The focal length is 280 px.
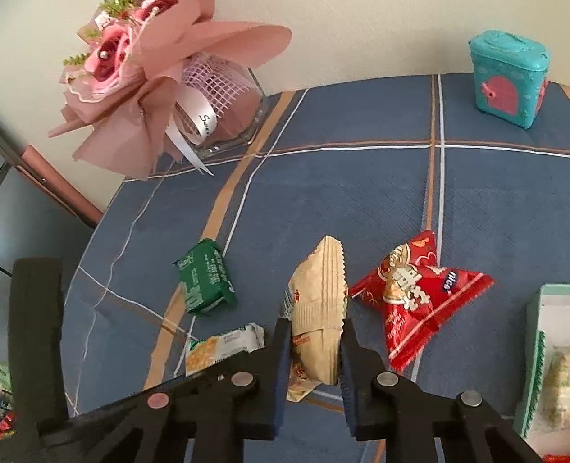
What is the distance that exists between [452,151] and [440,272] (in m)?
0.144

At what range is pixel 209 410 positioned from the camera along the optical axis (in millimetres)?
61

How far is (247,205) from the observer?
0.964ft

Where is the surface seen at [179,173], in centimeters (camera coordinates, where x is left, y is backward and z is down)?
(17.5, -42.7, -9.7)

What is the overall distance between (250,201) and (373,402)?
25.2 cm

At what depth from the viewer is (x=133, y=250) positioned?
0.371 meters

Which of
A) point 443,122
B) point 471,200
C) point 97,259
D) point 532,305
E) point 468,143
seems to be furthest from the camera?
point 97,259

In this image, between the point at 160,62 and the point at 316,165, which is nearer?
the point at 160,62

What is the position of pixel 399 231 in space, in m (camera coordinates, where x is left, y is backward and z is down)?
(-0.087, -0.198, -0.001)

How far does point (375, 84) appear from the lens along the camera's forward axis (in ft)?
1.078

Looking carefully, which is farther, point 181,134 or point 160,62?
point 181,134

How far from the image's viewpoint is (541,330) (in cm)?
10.3

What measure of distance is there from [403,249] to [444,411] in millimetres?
116

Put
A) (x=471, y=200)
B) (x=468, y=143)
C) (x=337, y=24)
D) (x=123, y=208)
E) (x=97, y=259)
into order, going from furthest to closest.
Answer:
1. (x=123, y=208)
2. (x=97, y=259)
3. (x=337, y=24)
4. (x=468, y=143)
5. (x=471, y=200)

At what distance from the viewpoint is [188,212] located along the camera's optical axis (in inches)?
13.58

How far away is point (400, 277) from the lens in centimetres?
13.7

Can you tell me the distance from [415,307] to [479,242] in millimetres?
85

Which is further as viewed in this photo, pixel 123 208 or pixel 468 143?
pixel 123 208

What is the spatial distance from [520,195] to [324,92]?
0.986 ft

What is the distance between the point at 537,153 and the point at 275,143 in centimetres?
29.8

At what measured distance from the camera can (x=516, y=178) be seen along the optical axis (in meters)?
0.169

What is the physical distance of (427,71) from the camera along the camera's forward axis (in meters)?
0.296

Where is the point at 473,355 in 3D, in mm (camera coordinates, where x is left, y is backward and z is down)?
(-116, -129, 75)
